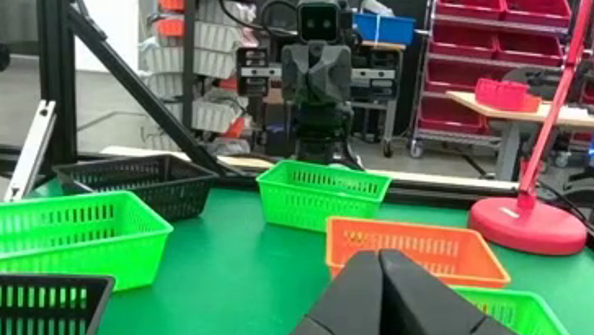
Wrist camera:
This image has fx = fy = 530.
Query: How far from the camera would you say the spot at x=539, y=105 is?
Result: It's 99.2 inches away.
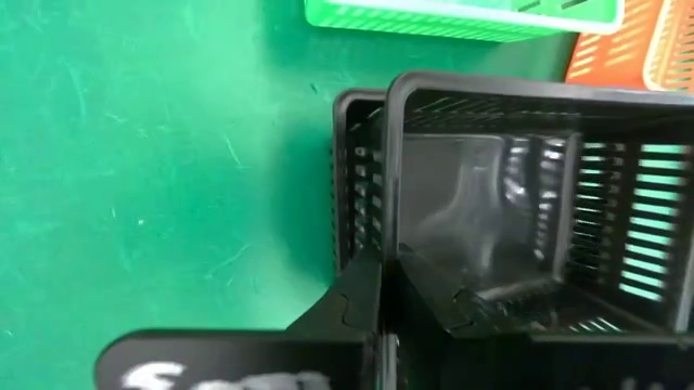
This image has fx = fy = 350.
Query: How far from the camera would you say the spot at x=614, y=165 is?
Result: It's 6.8 inches away.
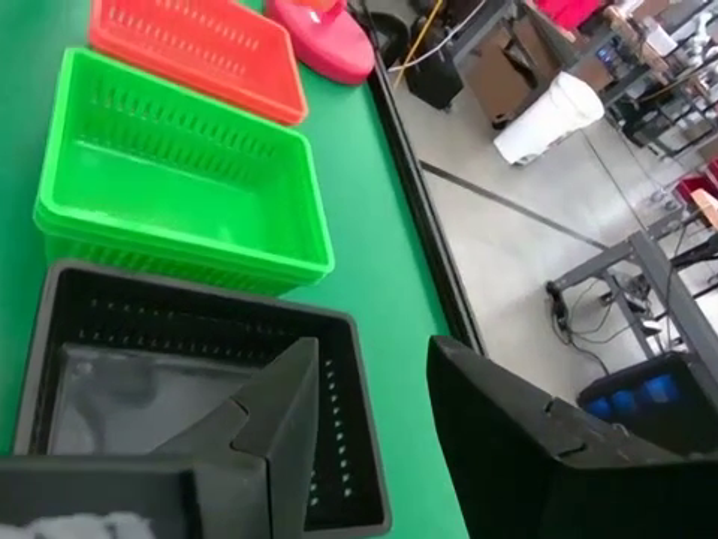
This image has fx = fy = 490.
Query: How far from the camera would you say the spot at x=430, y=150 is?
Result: It's 102.2 inches away.
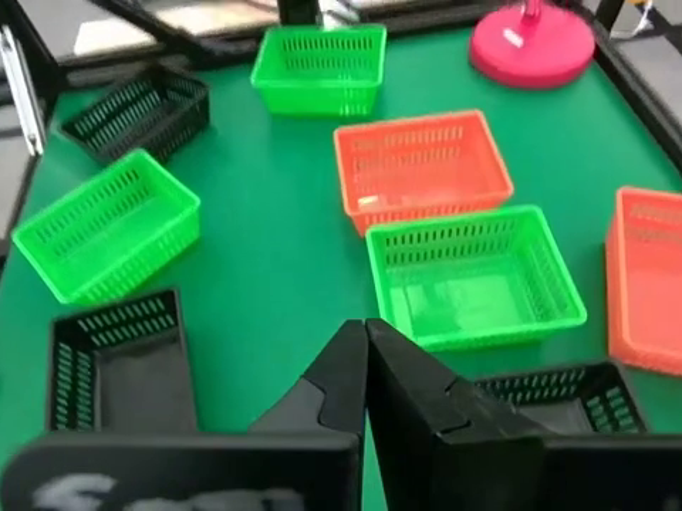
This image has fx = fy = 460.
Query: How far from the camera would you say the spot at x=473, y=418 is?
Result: It's 2.4 inches away.
